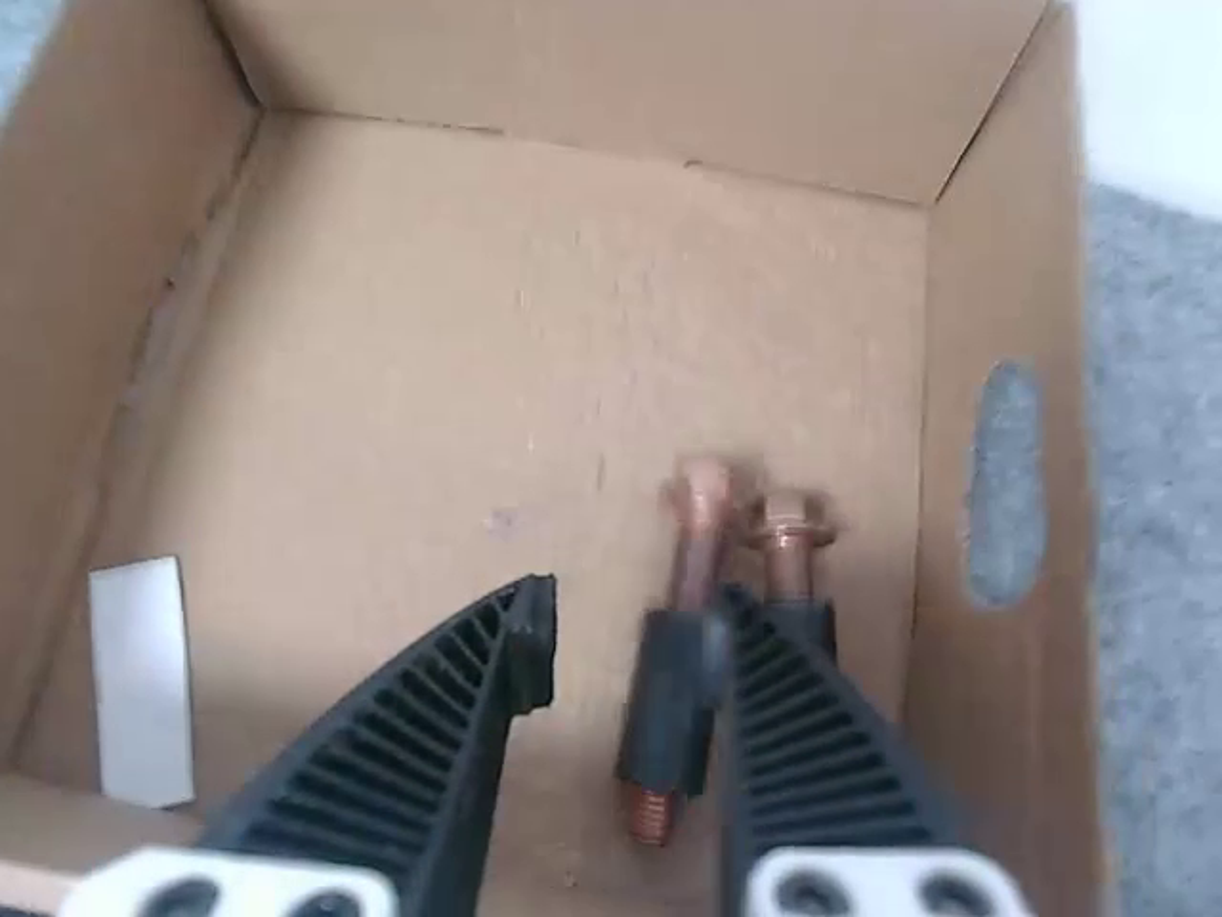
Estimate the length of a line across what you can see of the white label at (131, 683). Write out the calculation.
Physical size ≈ 1.9 cm
Edges: (95, 686), (190, 680)
Size in the image = √((190 - 95)² + (686 - 680)²) = 95 px
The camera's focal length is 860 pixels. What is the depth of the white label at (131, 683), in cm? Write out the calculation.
Depth = focal length × physical size / size in the image = 860 × 1.9 / 95 = 17.2 cm
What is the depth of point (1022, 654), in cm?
14.2
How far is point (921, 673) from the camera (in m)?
0.179
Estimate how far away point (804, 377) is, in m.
0.207
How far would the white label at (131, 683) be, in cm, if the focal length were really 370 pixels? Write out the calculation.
Depth = focal length × physical size / size in the image = 370 × 1.9 / 95 = 7.4 cm
